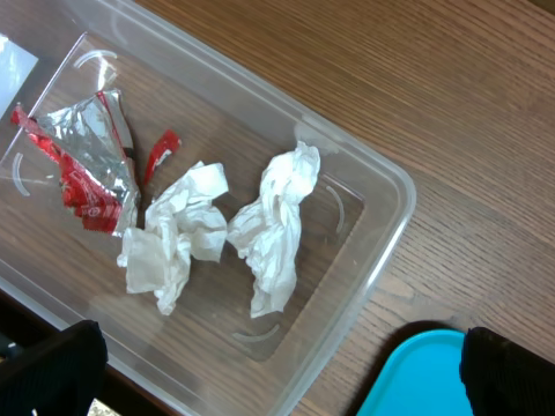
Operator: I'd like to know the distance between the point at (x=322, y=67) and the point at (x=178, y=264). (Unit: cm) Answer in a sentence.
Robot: Going straight from the point at (x=322, y=67) to the point at (x=178, y=264) covers 20.0 centimeters.
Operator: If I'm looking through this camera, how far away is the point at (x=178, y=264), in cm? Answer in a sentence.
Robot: The z-distance from the camera to the point at (x=178, y=264) is 28.8 centimeters.
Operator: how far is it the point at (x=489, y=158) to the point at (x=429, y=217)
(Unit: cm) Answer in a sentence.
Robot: As the crow flies, the point at (x=489, y=158) to the point at (x=429, y=217) is 6.9 centimeters.
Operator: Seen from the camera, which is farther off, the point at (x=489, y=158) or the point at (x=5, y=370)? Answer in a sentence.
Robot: In this photo, of the point at (x=489, y=158) and the point at (x=5, y=370), the more distant one is the point at (x=489, y=158).
